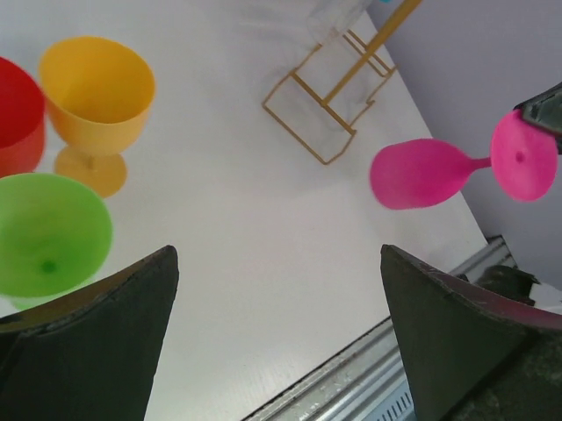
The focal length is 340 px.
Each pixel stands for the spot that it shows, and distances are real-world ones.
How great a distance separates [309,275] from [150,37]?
1.389ft

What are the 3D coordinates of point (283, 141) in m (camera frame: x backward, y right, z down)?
(-0.562, -0.001, -0.114)

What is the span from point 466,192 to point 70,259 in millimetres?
836

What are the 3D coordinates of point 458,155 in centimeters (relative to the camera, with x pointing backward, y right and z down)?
(-34.4, 17.7, -5.6)

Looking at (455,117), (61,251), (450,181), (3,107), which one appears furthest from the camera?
(455,117)

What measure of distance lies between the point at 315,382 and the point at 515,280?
0.336 metres

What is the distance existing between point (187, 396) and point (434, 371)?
0.346 m

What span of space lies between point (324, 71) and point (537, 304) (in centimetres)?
53.6

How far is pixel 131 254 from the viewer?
0.389 meters

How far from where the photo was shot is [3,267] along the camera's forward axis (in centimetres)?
26.2

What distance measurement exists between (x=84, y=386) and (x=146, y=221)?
35.2cm

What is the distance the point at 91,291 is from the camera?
94 mm

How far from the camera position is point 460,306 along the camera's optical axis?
3.27 inches

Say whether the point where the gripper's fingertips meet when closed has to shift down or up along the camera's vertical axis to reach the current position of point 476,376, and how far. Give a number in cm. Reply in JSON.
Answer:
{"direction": "down", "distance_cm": 1.9}

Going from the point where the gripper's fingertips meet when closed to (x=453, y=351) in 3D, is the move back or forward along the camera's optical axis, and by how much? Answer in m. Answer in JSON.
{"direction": "back", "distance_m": 0.062}

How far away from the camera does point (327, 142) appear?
0.616m

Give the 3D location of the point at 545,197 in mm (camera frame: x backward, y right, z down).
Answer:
(-713, 553, -28)

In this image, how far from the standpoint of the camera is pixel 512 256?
31.13 inches

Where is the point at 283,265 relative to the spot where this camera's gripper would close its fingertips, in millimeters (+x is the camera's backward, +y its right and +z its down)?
(-335, 2, 58)

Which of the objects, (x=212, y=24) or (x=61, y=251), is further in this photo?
(x=212, y=24)

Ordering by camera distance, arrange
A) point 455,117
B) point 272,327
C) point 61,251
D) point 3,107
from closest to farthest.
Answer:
point 3,107 < point 61,251 < point 272,327 < point 455,117

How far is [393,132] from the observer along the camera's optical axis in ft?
2.402

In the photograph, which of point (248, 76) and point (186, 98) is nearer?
point (186, 98)

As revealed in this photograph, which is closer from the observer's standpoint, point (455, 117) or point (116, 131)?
point (116, 131)

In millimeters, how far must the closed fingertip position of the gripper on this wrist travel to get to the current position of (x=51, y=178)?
175

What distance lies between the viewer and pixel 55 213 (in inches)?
10.23

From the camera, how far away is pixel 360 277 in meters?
0.548
